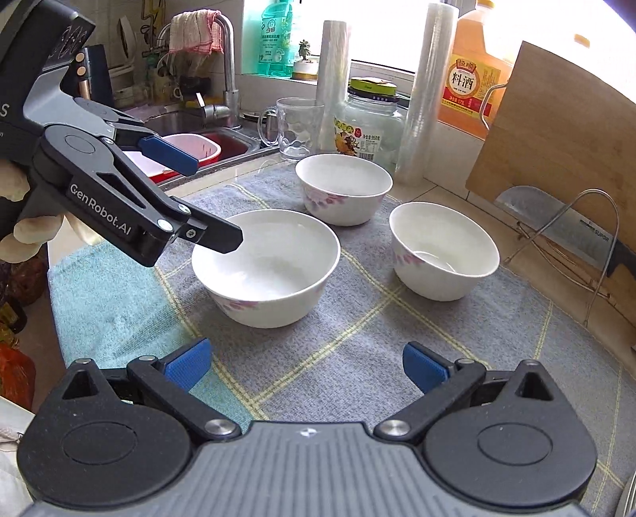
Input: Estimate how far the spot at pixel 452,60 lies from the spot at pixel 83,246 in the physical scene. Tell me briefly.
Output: About 567 mm.
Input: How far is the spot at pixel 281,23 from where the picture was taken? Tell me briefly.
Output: Around 527 mm.
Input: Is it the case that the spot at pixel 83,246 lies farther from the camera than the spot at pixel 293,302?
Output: Yes.
